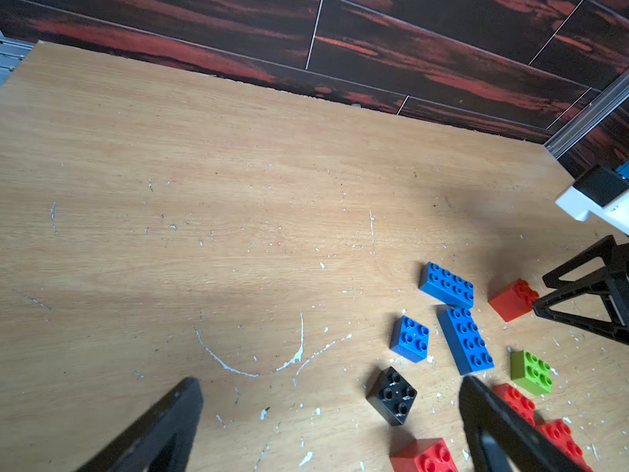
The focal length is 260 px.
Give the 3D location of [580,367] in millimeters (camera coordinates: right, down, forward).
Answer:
(346, 160, 332)

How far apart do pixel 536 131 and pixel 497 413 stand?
865 mm

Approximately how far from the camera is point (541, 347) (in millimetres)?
332

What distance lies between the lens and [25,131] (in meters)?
0.30

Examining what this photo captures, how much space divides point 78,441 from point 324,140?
1.385ft

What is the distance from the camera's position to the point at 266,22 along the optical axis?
418mm

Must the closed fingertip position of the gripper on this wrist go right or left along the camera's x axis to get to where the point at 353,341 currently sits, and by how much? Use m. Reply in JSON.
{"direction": "right", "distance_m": 0.038}

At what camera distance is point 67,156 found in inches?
11.57

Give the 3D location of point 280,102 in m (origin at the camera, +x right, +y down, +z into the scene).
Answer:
(-0.060, -0.220, 0.469)

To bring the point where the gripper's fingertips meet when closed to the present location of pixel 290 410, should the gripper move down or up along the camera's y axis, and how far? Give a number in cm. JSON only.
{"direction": "down", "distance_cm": 8.5}

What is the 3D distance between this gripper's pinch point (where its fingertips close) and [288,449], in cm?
15.4

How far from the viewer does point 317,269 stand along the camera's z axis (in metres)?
0.30

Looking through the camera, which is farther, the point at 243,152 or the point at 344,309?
the point at 243,152

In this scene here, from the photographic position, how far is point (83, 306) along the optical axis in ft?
0.72

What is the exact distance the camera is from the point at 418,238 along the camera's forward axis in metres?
0.38

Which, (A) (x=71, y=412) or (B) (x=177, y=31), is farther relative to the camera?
(B) (x=177, y=31)

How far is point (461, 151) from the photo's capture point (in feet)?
1.86

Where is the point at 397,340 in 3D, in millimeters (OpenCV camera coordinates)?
(84, 99, 265)

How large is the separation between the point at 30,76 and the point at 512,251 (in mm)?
717

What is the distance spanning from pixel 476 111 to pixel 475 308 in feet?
1.57

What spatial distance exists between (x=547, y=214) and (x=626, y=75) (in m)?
0.40

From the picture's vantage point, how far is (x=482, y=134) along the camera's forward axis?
649 mm

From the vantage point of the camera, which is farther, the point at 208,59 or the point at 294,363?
the point at 208,59

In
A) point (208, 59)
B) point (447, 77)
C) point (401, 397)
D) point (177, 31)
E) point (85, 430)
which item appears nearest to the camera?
point (85, 430)

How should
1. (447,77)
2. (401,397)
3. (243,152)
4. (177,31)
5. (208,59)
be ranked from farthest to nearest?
(447,77), (208,59), (177,31), (243,152), (401,397)

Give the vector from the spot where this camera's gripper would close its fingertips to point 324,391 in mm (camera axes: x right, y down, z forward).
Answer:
(6, 78, 139)

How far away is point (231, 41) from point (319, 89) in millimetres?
166
